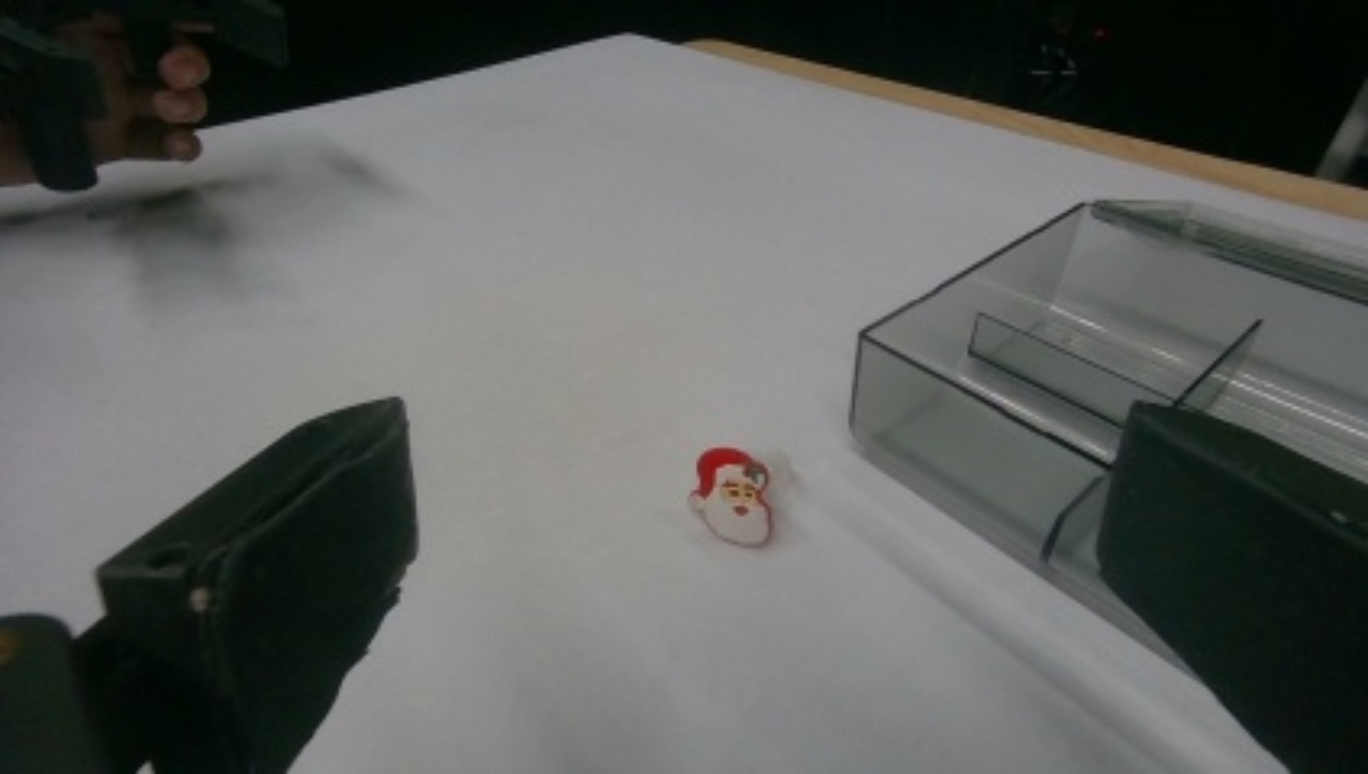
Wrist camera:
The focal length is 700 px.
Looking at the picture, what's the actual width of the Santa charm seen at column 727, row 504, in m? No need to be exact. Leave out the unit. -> 0.02
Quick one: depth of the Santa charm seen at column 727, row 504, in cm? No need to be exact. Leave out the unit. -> 18
